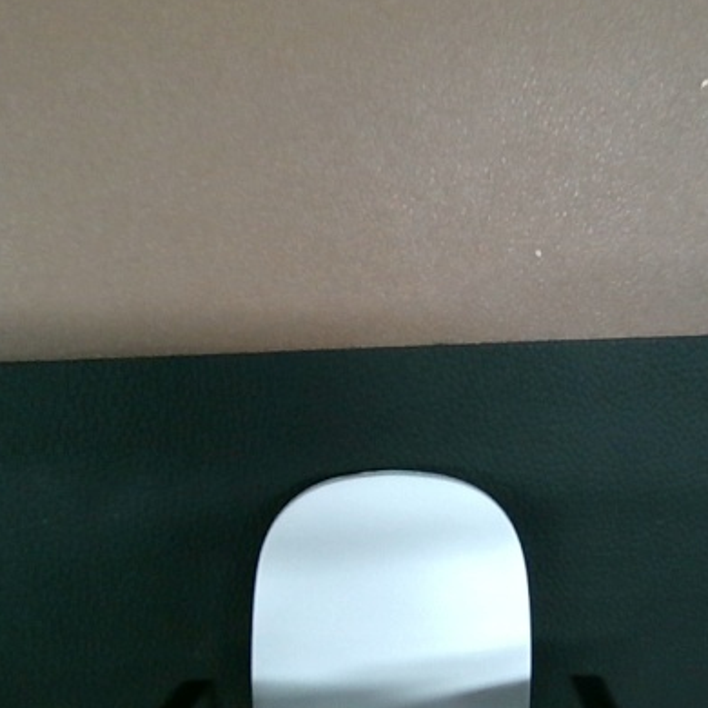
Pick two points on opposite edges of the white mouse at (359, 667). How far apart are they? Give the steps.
True span ≈ 6.0 cm
Endpoints: (251, 667), (531, 667)
Span in the image = 531 − 251 = 280 px
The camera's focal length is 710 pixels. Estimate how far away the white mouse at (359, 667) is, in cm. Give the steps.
Distance from the camera = focal length × true span ÷ span in the image = 710 × 6.0 ÷ 280 = 15.2 cm
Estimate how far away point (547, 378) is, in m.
0.16
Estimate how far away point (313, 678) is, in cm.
14.8
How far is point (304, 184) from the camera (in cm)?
14.2
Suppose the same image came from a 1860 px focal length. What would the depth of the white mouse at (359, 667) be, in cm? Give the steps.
Distance from the camera = focal length × true span ÷ span in the image = 1860 × 6.0 ÷ 280 = 39.9 cm
